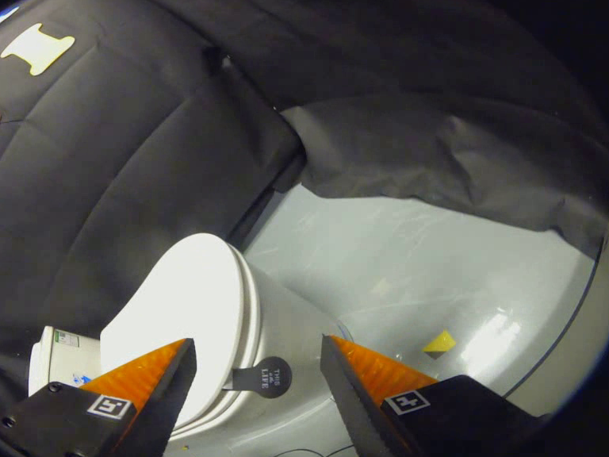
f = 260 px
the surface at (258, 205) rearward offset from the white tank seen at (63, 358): 68.5 cm
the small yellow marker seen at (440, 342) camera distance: 42.2 cm
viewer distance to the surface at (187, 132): 61.8 cm
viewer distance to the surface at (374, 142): 68.6 cm
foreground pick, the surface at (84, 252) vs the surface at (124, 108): the surface at (124, 108)
